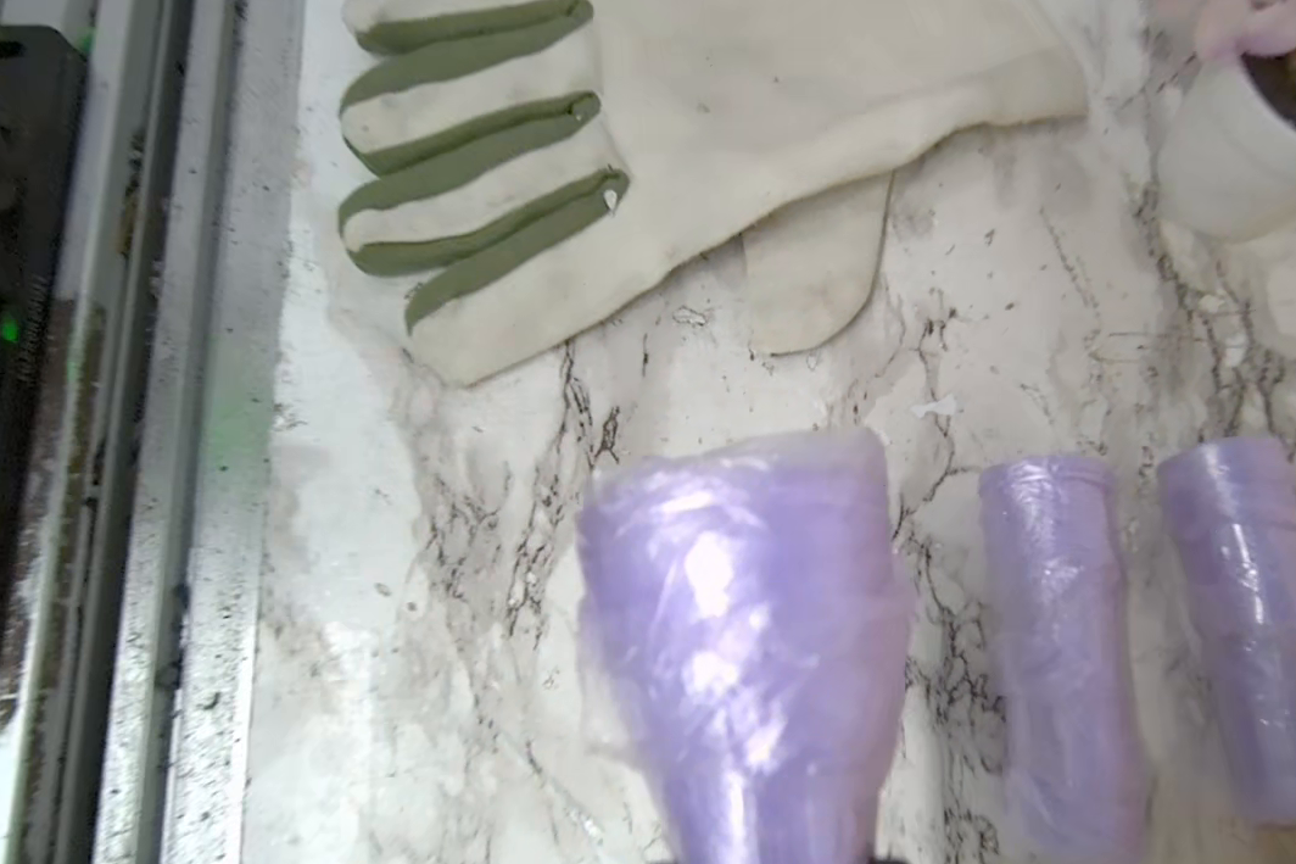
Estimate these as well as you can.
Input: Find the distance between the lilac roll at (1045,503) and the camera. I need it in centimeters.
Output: 23.7 centimeters
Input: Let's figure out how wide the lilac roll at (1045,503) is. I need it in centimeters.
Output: 3.6 centimeters
